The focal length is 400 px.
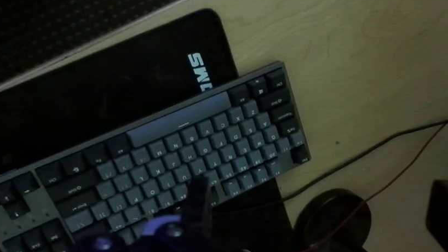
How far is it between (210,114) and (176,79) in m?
0.054

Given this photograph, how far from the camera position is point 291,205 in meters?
0.557

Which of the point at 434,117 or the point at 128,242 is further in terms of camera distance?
the point at 434,117

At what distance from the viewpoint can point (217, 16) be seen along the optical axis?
450 mm

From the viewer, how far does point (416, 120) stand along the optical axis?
0.585 meters

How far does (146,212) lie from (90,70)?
0.164 meters

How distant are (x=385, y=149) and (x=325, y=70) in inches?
6.60

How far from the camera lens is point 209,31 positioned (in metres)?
0.452

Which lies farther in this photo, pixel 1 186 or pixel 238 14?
pixel 238 14

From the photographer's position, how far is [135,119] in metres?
0.453

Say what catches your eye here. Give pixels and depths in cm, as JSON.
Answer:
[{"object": "black desktop microphone", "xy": [327, 215], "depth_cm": 55.8}]

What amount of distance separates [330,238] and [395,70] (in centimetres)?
25.4

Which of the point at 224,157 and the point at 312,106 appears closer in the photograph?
the point at 224,157

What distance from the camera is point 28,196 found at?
41.7 centimetres

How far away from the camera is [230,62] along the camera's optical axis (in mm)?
469

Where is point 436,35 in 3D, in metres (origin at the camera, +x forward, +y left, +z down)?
(0.554, -0.298, -0.127)

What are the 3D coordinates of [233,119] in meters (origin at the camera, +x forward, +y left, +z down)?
(0.459, -0.012, -0.007)

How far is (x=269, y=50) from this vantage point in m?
0.483
